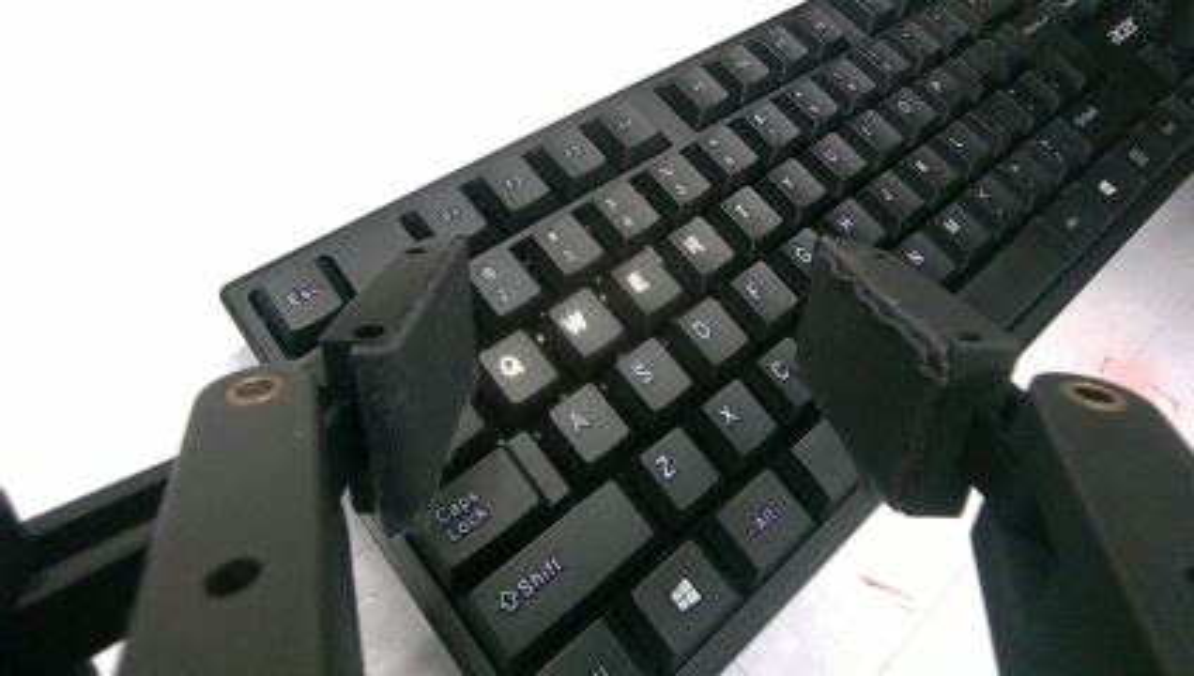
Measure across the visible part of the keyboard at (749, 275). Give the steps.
Actual span ≈ 13.3 cm
Edge pixels: (652, 77), (867, 515)
Span in the image = √((867 − 652)² + (515 − 77)²) = 488 px
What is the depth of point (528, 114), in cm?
19.1
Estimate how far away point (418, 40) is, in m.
0.20
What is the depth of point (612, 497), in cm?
12.5
